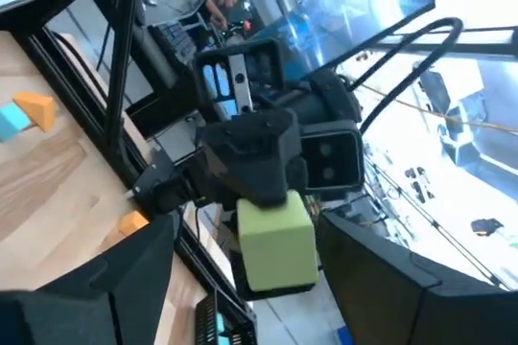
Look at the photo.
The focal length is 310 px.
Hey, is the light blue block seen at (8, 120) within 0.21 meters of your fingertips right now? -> No.
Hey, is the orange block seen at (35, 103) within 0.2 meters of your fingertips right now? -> No.
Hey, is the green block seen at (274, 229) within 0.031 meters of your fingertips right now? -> Yes.
